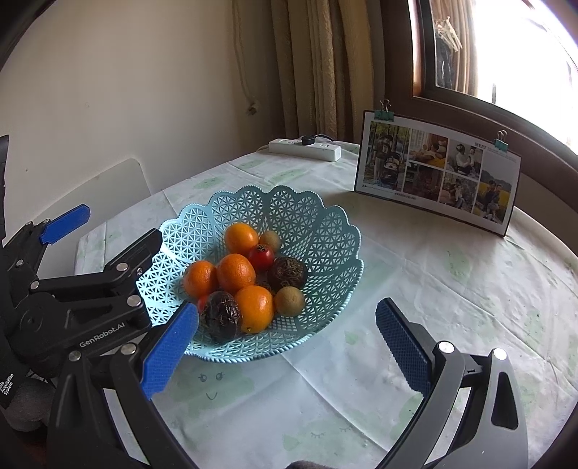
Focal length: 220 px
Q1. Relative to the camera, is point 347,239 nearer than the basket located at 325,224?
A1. yes

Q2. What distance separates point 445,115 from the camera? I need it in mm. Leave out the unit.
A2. 501

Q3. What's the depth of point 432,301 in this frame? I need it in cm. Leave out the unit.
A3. 18.6

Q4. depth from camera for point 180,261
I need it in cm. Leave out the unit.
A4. 23.1

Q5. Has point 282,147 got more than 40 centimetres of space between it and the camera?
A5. yes

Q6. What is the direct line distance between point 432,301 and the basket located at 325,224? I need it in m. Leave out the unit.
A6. 0.143

